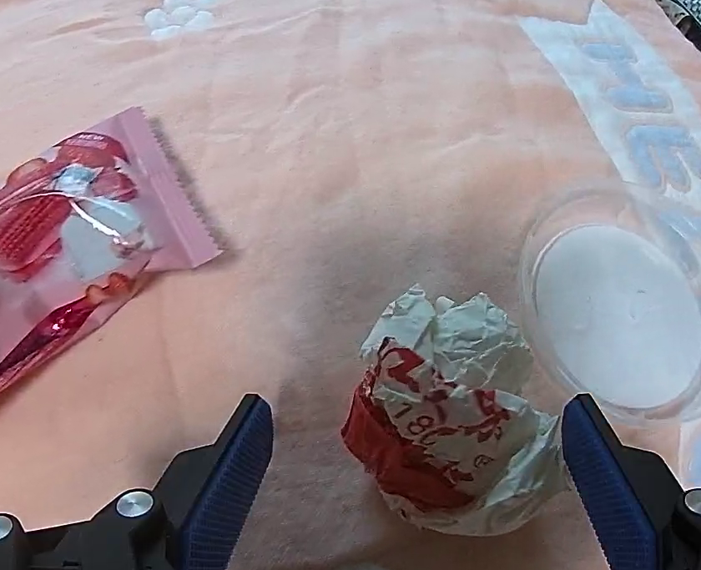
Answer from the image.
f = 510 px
<question>How far is the surface at (126, 441) located from the surface at (47, 154)?</question>
<answer>9.4 centimetres or so.</answer>
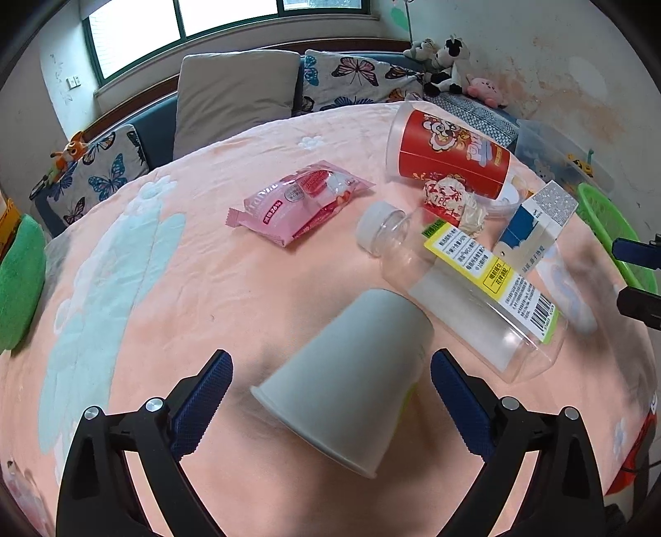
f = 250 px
<question>How far is the surface at (526, 193) located from the surface at (535, 219)?</question>
<answer>12.9 centimetres or so.</answer>
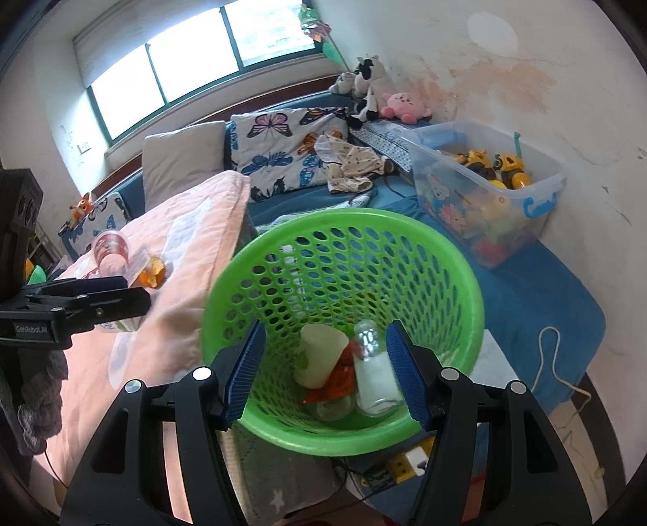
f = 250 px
<question>How far is the surface at (434, 232) located from the surface at (513, 337)?</question>
<answer>36.3 centimetres or so.</answer>
